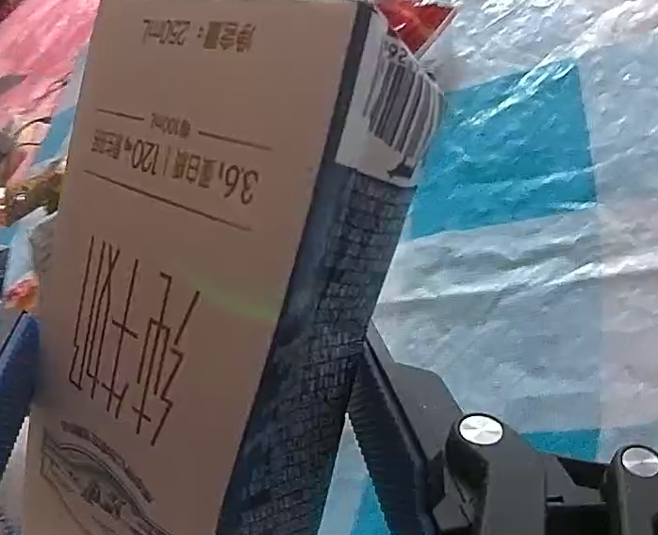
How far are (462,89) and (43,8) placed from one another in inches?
57.90

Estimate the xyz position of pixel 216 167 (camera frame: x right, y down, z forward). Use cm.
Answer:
(-1.6, -1.4, 8.0)

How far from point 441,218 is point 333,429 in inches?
3.44

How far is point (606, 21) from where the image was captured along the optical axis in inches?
6.45

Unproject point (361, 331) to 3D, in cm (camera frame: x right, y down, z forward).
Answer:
(0.6, 1.1, 9.8)

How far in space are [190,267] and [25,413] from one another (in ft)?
0.160

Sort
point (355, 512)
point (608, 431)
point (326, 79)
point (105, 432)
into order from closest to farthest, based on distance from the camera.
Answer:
point (326, 79) → point (105, 432) → point (608, 431) → point (355, 512)

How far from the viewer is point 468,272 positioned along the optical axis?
0.157 m

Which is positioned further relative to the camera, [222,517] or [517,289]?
[517,289]

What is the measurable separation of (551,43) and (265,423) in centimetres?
15.6

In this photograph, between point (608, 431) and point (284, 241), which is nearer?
point (284, 241)

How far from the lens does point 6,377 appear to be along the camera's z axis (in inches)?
3.51

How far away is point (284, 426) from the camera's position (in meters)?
0.087

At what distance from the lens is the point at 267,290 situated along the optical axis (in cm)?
7.8

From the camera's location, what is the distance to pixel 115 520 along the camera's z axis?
0.314 feet

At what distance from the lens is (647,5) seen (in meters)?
0.156

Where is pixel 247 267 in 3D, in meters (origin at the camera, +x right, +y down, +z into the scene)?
(-0.011, 0.000, 0.079)

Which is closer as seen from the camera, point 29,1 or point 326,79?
point 326,79

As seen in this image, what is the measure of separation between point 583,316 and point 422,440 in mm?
69

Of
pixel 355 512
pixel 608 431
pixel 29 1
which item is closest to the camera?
pixel 608 431

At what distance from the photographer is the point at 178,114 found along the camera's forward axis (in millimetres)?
83

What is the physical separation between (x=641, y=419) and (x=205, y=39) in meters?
0.116

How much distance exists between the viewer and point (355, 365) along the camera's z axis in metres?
0.101
